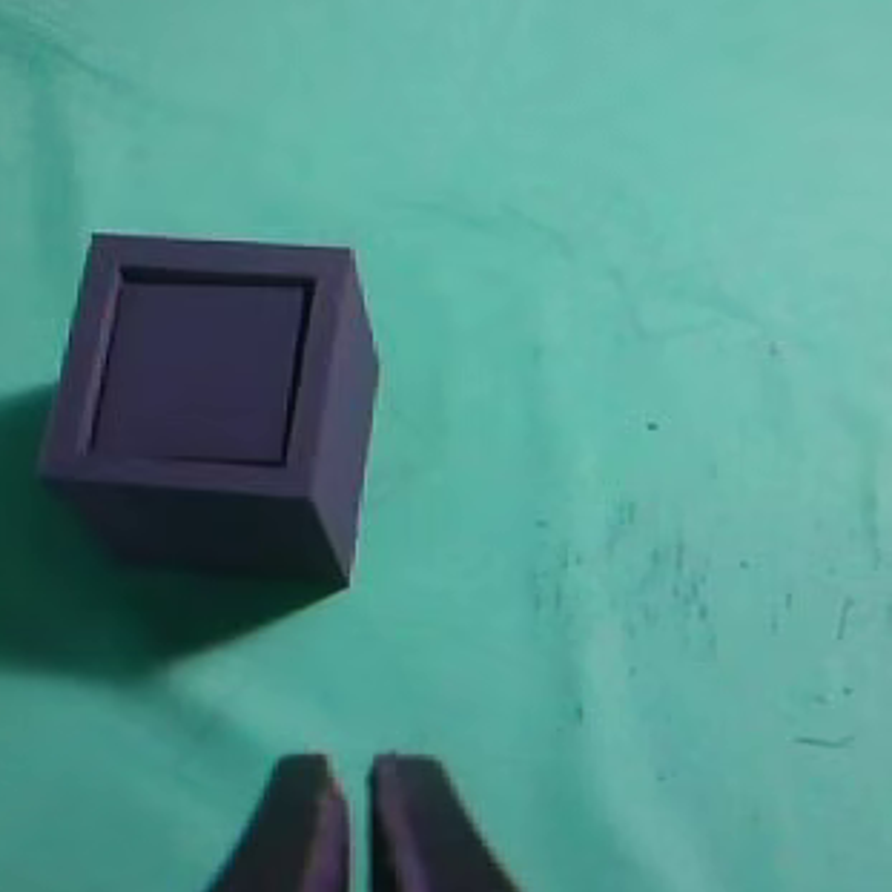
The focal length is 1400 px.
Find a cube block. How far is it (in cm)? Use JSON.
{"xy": [202, 368], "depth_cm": 40.4}
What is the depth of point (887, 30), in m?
0.512
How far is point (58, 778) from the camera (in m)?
0.445
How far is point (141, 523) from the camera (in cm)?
42.2
